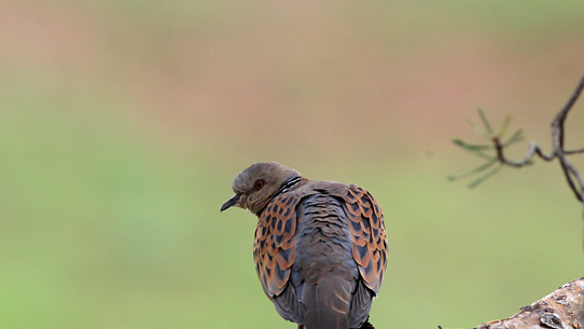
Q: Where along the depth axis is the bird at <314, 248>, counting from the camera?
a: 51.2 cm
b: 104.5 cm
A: b
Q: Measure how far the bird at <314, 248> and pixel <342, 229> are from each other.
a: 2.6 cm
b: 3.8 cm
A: b
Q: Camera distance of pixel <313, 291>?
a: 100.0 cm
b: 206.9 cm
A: a
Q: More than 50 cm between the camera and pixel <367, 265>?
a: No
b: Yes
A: b
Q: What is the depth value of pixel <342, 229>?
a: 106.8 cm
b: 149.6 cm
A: a
